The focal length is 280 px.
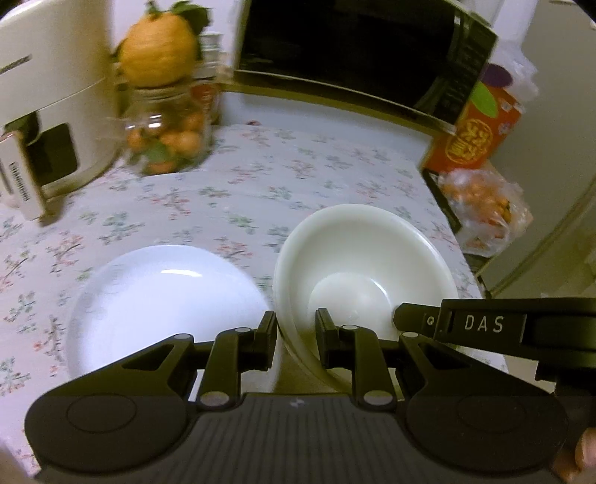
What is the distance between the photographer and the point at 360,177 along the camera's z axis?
470mm

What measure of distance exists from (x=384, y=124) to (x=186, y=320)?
0.538 meters

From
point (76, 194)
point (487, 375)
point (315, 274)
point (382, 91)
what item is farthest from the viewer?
point (382, 91)

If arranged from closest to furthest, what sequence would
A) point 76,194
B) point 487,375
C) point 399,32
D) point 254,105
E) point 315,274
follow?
point 487,375, point 315,274, point 76,194, point 399,32, point 254,105

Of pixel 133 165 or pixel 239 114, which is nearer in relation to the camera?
pixel 133 165

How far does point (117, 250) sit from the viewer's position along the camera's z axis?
26.6cm

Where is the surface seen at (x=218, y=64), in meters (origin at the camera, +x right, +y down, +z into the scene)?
(-0.127, -0.310, 0.368)

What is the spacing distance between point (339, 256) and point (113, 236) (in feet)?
0.847

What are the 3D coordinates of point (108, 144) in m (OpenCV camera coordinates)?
(-0.270, -0.156, 0.313)

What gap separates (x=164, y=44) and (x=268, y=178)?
24.3 centimetres

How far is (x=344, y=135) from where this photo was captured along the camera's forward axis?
0.543 meters

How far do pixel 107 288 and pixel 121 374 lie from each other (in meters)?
0.185

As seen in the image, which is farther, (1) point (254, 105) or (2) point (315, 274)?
(1) point (254, 105)

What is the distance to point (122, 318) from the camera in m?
0.203

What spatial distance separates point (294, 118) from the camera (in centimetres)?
50.8

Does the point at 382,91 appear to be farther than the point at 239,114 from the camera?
No

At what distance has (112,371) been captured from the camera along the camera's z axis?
6.1cm

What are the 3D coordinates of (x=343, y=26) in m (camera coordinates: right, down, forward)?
(0.077, -0.354, 0.323)

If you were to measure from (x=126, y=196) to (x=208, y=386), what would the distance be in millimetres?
331

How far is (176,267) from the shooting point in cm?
23.6

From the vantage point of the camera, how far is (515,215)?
614mm

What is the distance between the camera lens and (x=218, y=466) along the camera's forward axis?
0.037 meters

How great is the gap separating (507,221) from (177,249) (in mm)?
888
